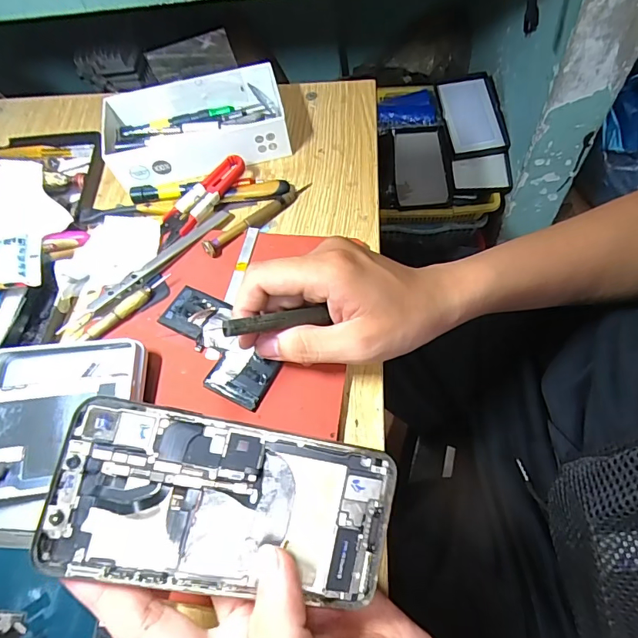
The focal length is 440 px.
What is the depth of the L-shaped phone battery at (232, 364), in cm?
30.5
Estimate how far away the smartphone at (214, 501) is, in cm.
19.3
